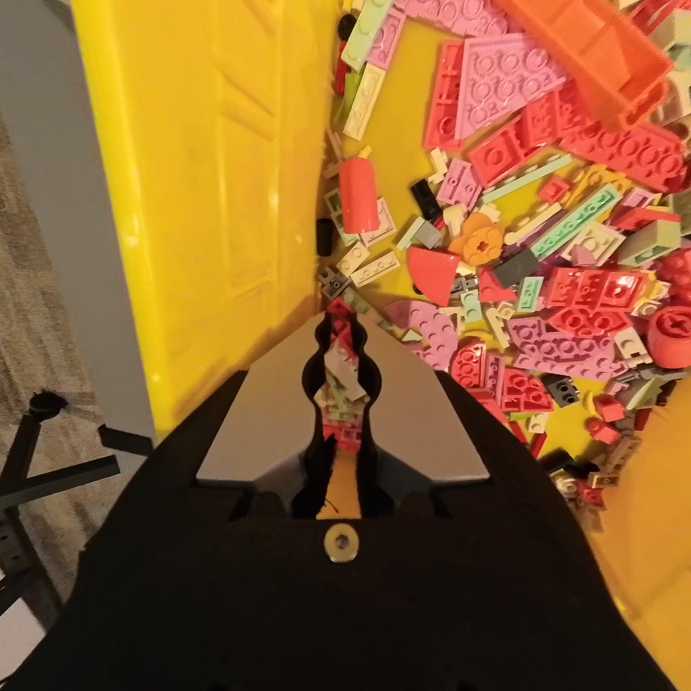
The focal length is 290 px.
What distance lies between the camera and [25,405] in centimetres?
136.5

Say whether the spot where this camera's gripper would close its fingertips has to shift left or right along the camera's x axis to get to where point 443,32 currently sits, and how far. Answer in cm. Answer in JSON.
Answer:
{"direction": "right", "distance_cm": 3.6}

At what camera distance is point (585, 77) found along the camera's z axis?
0.092 meters

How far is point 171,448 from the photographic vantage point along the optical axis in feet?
0.230

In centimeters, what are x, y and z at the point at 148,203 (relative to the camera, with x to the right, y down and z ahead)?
(-3.7, -2.7, 5.4)

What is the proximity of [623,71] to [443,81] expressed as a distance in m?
0.056

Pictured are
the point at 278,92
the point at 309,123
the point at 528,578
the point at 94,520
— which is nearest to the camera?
the point at 528,578

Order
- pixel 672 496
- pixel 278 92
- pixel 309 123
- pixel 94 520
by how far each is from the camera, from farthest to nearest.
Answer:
1. pixel 94 520
2. pixel 672 496
3. pixel 309 123
4. pixel 278 92

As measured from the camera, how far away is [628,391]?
0.478 ft

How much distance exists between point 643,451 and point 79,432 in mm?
1902

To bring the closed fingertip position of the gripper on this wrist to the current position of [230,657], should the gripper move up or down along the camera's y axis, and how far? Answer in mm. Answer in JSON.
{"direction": "down", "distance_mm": 57}

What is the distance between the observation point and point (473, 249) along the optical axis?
123 millimetres

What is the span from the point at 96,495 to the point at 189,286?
205.0 centimetres

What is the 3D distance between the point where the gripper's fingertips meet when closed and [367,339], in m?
0.041

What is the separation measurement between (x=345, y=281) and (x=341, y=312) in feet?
0.052

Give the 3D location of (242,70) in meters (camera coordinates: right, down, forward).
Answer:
(-0.025, -0.066, 0.070)

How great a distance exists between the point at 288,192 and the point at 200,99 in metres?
0.044

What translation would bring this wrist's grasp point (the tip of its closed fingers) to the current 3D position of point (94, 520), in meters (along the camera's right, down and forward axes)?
(-1.377, 0.975, 1.441)

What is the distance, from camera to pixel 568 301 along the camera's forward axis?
123 mm

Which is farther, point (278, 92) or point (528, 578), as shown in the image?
point (278, 92)

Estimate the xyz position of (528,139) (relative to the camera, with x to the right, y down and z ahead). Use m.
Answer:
(0.068, -0.077, 0.108)

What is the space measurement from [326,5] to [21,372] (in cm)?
186.3

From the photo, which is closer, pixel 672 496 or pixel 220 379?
pixel 220 379

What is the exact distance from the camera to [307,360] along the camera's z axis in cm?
10.0

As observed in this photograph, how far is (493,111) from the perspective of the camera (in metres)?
0.105

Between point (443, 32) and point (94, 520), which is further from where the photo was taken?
point (94, 520)

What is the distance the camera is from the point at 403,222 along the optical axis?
0.440ft
